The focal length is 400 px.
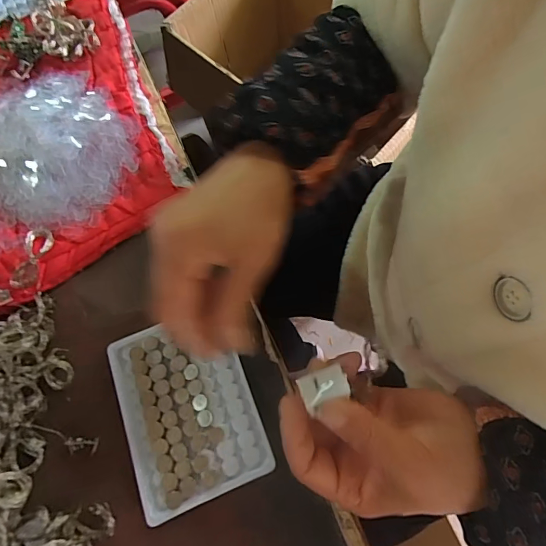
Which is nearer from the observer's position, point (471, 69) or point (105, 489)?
point (471, 69)

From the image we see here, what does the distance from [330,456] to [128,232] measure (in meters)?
0.247

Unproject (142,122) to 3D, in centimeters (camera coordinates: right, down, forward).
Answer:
(-12.9, -15.1, 39.8)

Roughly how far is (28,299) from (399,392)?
0.304 m

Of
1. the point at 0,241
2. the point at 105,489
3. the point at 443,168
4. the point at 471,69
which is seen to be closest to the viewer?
the point at 471,69

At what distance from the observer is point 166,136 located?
0.396 metres

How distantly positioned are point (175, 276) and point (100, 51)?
0.337 m

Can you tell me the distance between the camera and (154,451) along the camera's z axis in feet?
1.034

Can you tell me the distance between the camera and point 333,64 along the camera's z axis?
0.877ft

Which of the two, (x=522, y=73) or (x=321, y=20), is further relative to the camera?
(x=321, y=20)

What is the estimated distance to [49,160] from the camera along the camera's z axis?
37.8 centimetres

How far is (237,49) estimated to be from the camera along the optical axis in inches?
33.98

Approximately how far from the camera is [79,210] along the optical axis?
1.232 feet

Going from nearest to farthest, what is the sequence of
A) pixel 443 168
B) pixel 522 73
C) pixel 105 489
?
pixel 522 73 → pixel 443 168 → pixel 105 489

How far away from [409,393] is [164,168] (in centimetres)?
28.7

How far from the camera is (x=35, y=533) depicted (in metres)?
0.309

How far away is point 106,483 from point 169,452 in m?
0.065

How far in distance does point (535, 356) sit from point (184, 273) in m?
0.193

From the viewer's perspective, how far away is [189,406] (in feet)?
1.047

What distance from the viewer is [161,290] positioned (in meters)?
0.221

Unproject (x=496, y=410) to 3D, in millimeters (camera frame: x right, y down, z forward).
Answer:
(138, 83, 250)

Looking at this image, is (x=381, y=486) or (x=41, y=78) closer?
(x=381, y=486)

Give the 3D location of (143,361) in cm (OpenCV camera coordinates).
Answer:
(-9.9, 6.6, 33.2)
